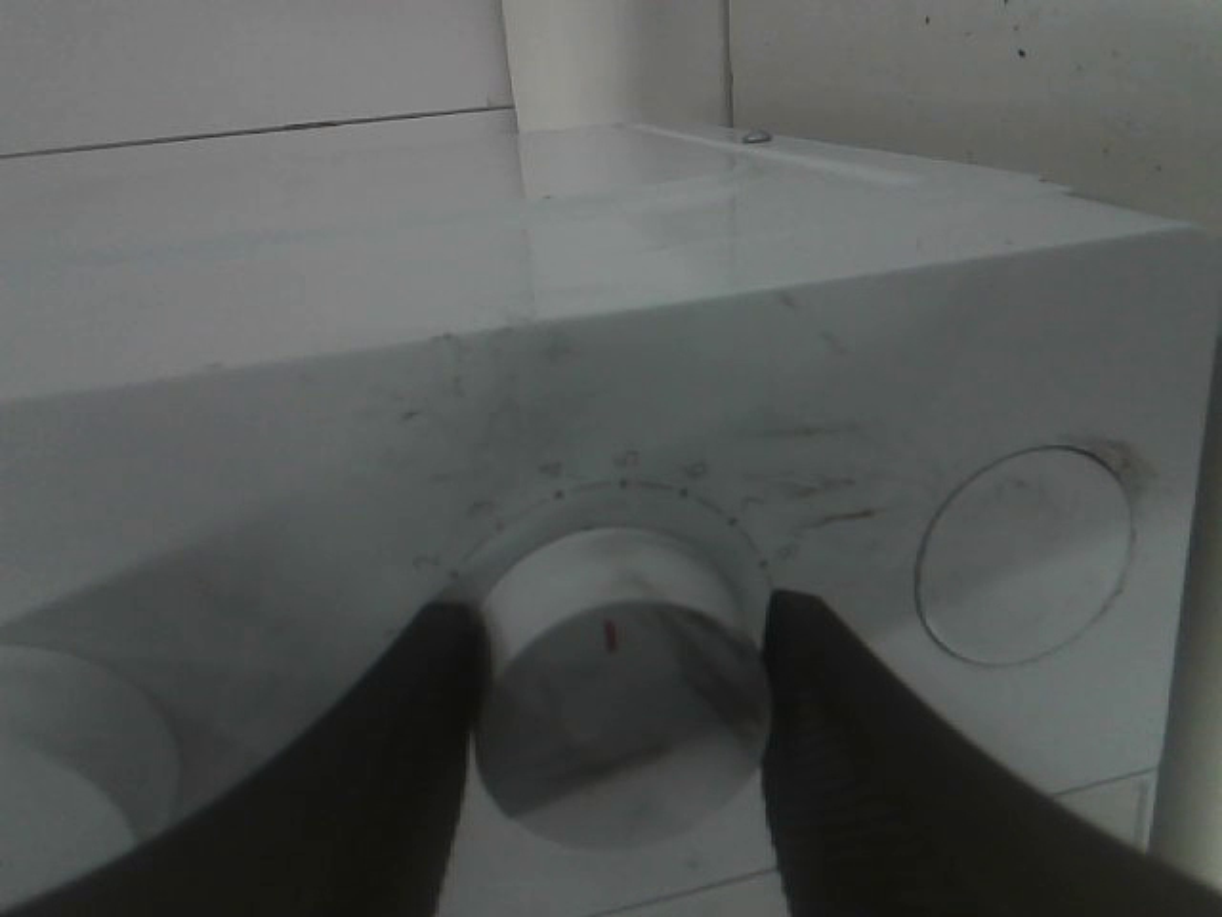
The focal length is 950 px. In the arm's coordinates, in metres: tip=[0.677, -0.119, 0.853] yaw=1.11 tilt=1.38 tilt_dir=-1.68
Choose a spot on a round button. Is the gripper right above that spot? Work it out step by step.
Round button: at (1022, 554)
Going straight down, the gripper lands at: (612, 668)
Gap right in the image ≈ -0.008 m (measured parallel to the ground, though from here the point appears right of the landing spot)
Gap up in the image ≈ -0.002 m
Image right, in the arm's axes = (cos(yaw), sin(yaw)) = (cos(1.11), sin(1.11)) = (0.445, 0.896)
Image up, in the arm's axes = (-sin(yaw), cos(yaw)) = (-0.896, 0.445)
Move = gap right × image right + gap up × image up = -0.008 × (0.445, 0.896) + (-0.002) × (-0.896, 0.445) = (-0.002, -0.008) m
Target = tip + move = (0.677, -0.119) + (-0.002, -0.008) = (0.675, -0.127) m
Distance to move = √((-0.002)² + (-0.008)²) = 0.008 m
Lined up (within 0.02 m)? 0.008 < 0.02, so yes
